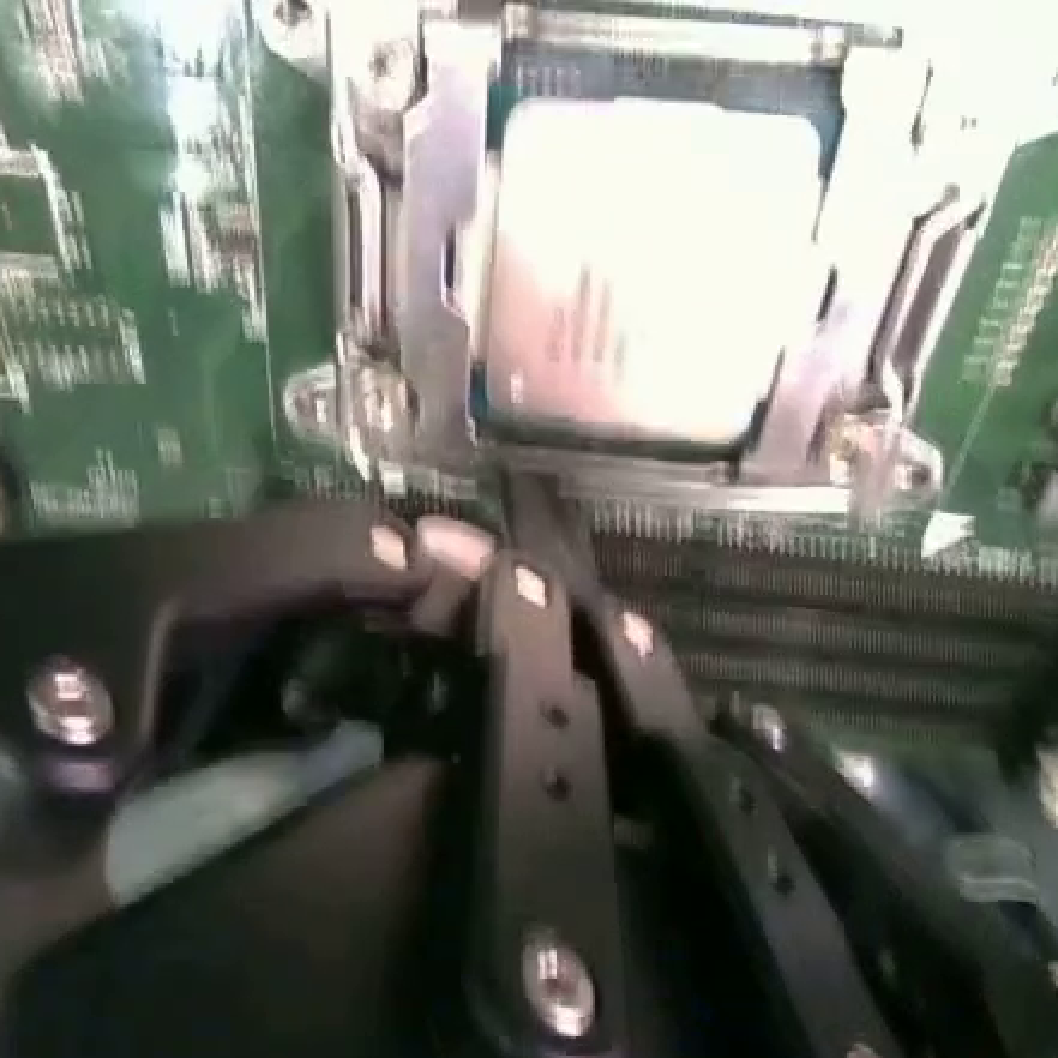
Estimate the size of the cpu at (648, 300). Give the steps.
Actual span ≈ 4.7 cm
Opposite edges: (628, 442), (678, 102)
Span in pixels = sqrt((678 - 628)^2 + (442 - 102)^2) = 344 px
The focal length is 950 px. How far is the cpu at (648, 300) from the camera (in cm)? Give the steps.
Distance from the camera = focal length * actual span / span in pixels = 950 * 4.7 / 344 = 13.0 cm
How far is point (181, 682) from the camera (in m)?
0.092
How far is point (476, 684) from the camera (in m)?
0.097
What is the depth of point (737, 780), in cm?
9.7
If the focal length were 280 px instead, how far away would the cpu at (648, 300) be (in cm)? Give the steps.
Distance from the camera = focal length * actual span / span in pixels = 280 * 4.7 / 344 = 3.8 cm
